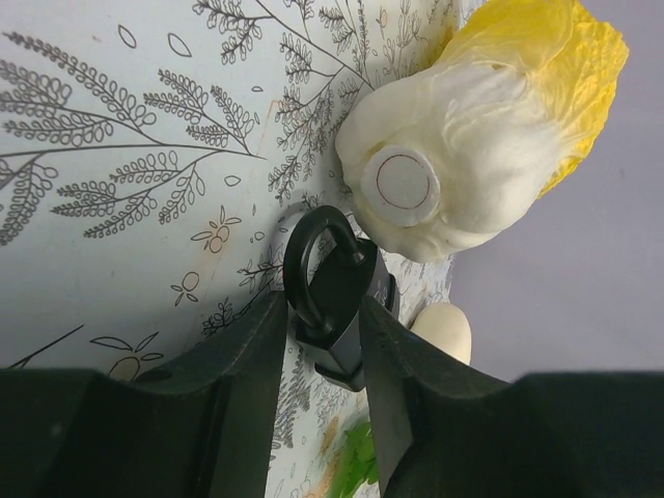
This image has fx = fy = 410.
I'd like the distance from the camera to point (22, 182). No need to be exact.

69 mm

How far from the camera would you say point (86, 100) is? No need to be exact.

75 mm

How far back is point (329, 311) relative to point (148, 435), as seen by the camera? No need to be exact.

114 mm

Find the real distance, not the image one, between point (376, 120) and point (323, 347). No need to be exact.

86 mm

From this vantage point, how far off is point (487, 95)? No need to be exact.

145 mm

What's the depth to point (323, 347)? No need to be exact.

157 mm

